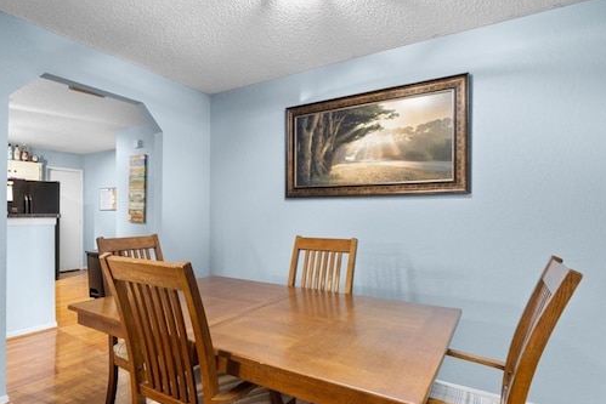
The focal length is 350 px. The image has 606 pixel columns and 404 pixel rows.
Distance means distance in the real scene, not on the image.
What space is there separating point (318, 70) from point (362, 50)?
1.39 ft

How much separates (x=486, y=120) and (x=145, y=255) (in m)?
2.34

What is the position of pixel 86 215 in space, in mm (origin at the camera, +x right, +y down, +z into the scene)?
(-4440, 277, 6695)

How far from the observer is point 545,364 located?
216cm

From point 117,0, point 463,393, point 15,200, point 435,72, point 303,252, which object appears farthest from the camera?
point 15,200

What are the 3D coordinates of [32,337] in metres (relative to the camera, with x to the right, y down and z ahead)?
(-2.50, 1.26, 2.91)

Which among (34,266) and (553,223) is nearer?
(553,223)

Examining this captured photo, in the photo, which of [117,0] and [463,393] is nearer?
[463,393]

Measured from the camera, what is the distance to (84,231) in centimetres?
668

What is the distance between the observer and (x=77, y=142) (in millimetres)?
5644

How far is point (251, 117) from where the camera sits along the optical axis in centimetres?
329

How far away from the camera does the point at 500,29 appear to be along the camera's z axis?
7.72 feet

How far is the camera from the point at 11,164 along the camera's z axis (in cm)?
525

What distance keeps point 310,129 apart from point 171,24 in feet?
4.22

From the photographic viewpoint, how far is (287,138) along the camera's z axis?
3060 mm

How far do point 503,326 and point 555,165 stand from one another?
1019 millimetres

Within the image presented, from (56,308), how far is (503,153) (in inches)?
185

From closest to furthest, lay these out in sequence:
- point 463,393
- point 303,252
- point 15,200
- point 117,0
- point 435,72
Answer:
point 463,393, point 117,0, point 435,72, point 303,252, point 15,200

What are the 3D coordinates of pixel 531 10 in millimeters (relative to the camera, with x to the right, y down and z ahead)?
(1329, -1123, 2235)

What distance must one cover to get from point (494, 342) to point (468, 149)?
1242 mm

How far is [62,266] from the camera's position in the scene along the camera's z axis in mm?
6201

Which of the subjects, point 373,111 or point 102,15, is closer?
point 102,15

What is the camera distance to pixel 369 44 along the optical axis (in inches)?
102
